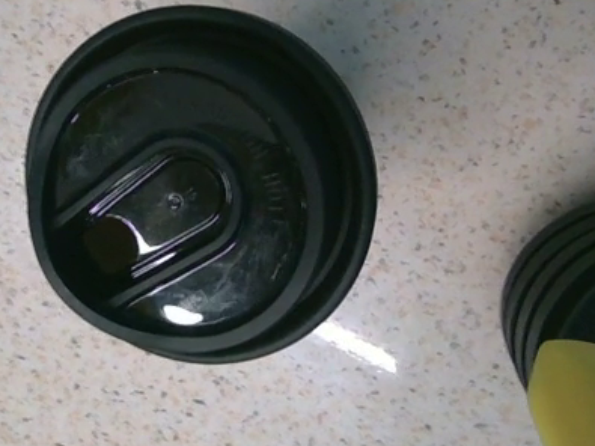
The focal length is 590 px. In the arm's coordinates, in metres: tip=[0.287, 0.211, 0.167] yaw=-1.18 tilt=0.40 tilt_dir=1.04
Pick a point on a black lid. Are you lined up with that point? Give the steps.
Black lid: pixel (201, 172)
Going straight down, the gripper lands at: (277, 289)
Offset right in the image ≈ -0.018 m
Offset up in the image ≈ 0.024 m
Image right, in the arm's axes = (cos(yaw), sin(yaw)) = (cos(-1.18), sin(-1.18)) = (0.381, -0.925)
Image up, in the arm's axes = (-sin(yaw), cos(yaw)) = (0.925, 0.381)
Move = offset right × image right + offset up × image up = -0.018 × (0.381, -0.925) + 0.024 × (0.925, 0.381) = (0.015, 0.026) m
New position = tip + move = (0.287, 0.211) + (0.015, 0.026) = (0.302, 0.237) m
Length of the move = √(0.015² + 0.026²) = 0.030 m
Lined up (within 0.02 m)? 0.030 ≥ 0.02, so no
